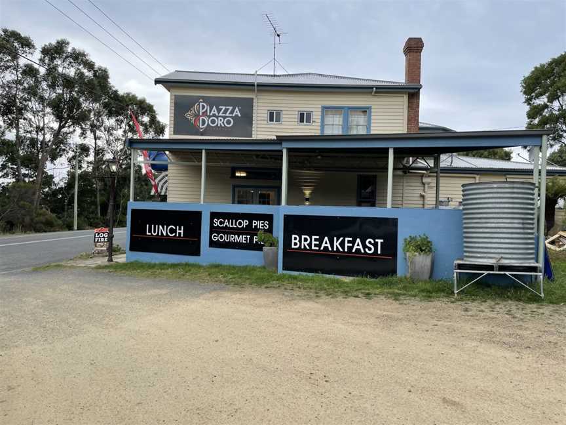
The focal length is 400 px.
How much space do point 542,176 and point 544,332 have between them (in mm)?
3775

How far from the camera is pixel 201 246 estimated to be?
11609 millimetres

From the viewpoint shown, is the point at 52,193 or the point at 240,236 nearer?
the point at 240,236

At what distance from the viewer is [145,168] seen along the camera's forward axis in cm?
1847

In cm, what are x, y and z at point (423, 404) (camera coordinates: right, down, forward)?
(117, 159, 334)

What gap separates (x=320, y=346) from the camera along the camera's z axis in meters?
4.77

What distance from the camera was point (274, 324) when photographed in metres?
5.71

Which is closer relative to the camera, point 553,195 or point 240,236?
point 240,236

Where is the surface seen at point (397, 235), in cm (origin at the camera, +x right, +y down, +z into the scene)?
(259, 51, 906)

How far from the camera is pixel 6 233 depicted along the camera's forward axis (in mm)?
27172

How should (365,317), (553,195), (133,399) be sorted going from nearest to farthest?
(133,399)
(365,317)
(553,195)

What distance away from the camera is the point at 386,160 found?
13.4 meters

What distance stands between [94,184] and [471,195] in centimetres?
4364

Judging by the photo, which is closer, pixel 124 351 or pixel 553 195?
pixel 124 351

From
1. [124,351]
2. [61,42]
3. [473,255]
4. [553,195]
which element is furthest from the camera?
[61,42]

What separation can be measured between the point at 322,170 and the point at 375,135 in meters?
5.42

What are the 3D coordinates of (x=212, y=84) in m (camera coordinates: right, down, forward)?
(-2.65, -4.79, 15.12)

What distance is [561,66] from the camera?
30.8 metres

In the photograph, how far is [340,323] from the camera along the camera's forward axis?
5.75m

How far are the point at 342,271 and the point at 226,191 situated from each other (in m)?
7.41

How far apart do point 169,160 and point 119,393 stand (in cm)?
1247

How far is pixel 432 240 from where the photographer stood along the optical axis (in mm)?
8828

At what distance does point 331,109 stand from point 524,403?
520 inches
